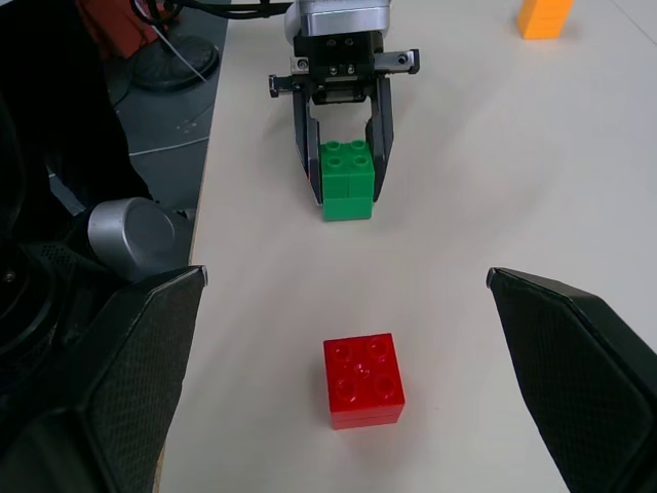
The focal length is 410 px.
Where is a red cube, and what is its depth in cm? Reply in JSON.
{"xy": [362, 380], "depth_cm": 16.6}
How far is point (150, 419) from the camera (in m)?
0.069
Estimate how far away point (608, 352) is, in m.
0.062
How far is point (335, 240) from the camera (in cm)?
25.1
